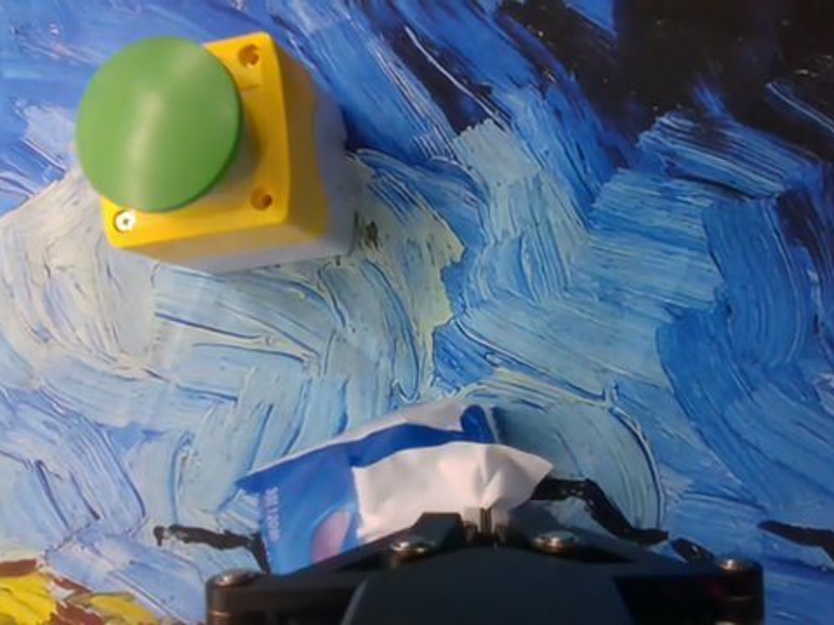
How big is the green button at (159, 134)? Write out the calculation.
Real size ~ 5.8 cm
Opposite edges: (159, 37), (159, 210)
Apparent size = 210 - 37 = 173 px
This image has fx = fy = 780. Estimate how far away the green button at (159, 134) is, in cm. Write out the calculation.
Depth = focal length * real size / apparent size = 780 * 5.8 / 173 = 26.2 cm
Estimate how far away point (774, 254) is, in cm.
29.8
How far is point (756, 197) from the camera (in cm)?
30.2
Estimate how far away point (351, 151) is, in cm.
33.5
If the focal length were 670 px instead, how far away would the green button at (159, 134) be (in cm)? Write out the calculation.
Depth = focal length * real size / apparent size = 670 * 5.8 / 173 = 22.5 cm
